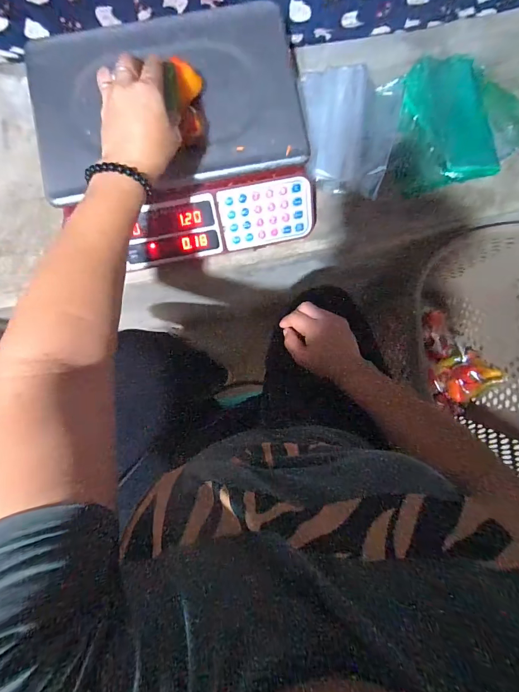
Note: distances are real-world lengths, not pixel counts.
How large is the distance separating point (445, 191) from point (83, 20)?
1.997 feet

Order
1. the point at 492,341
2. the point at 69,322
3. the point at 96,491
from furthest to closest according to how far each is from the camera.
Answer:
the point at 492,341 → the point at 69,322 → the point at 96,491

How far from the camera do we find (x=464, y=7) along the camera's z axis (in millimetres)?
561

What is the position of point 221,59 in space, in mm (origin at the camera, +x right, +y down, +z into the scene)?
(-53, -396, 467)

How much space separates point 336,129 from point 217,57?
0.20 metres

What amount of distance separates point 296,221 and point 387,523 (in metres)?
0.41

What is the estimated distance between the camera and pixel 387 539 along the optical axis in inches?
8.01

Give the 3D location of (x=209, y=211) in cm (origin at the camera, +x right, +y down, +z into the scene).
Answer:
(-7.0, -18.9, 47.2)

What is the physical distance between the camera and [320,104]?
0.54 meters

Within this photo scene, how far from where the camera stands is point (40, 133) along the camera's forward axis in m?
0.44

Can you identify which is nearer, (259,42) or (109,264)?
(109,264)

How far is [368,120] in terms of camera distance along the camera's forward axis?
550 mm

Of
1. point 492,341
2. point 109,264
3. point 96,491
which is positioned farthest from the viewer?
point 492,341

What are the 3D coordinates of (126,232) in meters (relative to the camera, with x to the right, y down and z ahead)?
(-0.118, -0.100, 0.298)

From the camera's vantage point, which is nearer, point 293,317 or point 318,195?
point 293,317

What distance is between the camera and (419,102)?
0.54 metres

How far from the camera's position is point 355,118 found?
21.54 inches

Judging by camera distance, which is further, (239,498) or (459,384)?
(459,384)

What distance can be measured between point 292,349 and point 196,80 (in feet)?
1.17

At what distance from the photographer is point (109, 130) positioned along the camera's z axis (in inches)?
12.68

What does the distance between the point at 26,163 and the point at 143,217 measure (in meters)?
0.27

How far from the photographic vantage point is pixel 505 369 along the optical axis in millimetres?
789

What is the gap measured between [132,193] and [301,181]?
25.4cm
